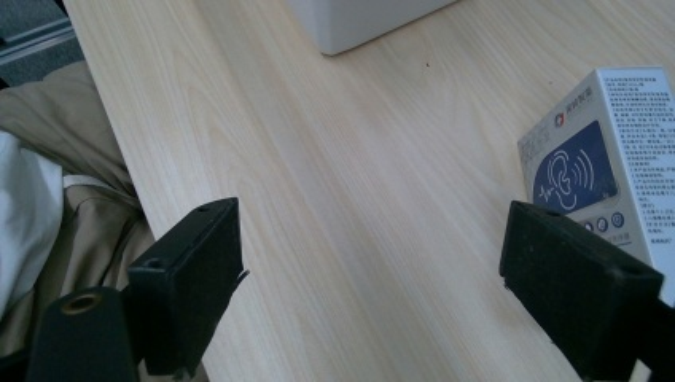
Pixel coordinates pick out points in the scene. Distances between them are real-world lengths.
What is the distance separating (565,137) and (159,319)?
227mm

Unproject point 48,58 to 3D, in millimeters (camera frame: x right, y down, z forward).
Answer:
(-895, -417, 1068)

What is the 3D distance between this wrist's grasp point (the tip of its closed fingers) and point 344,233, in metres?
0.132

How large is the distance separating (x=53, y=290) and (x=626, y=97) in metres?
0.431

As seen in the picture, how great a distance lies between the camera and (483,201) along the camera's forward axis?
249mm

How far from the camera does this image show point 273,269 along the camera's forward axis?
0.235 m

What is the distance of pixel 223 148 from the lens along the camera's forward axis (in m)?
0.260

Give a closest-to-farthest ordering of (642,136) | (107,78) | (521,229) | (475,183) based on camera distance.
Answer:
(521,229) < (642,136) < (475,183) < (107,78)

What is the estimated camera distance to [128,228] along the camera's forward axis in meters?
0.352

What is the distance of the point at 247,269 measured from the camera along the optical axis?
233mm

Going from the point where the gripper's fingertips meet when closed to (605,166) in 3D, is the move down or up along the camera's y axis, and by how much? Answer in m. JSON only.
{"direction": "up", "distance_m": 0.021}

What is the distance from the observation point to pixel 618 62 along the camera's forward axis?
282 mm

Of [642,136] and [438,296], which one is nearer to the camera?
[642,136]

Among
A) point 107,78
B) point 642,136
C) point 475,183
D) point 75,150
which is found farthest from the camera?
point 75,150

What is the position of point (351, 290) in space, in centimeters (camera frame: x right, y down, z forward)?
(1.0, 6.6, 23.1)

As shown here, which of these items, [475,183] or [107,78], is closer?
[475,183]

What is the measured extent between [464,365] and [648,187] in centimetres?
14.2

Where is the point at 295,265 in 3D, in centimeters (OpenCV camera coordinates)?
(-2.8, 5.0, 23.6)

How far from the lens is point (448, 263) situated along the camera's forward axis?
0.777ft

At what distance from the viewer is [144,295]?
0.064m

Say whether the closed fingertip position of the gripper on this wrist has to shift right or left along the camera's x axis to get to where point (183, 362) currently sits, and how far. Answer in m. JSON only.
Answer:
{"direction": "left", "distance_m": 0.039}

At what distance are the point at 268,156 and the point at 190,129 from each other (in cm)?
6.6

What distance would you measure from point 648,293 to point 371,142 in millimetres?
210

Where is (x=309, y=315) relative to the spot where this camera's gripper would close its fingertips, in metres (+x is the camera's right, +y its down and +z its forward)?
(-0.026, 0.073, 0.114)

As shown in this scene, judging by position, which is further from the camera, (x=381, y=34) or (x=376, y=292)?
(x=381, y=34)

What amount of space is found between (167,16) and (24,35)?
47.70 inches

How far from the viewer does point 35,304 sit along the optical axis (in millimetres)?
290
